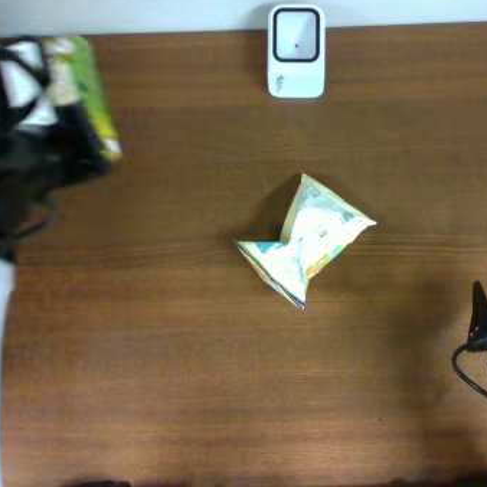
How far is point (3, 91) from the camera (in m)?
0.476
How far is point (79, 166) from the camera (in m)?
0.581
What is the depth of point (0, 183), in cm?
43.2
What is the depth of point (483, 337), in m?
0.702
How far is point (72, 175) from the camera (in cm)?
58.5
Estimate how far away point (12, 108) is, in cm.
48.6
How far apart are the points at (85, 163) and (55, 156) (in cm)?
3.3
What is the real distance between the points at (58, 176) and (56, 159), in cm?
1.6
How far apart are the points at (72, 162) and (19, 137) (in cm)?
6.0
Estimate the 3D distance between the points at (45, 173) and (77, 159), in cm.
5.1
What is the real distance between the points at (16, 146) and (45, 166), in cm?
2.9
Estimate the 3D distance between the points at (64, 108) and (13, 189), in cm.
13.6
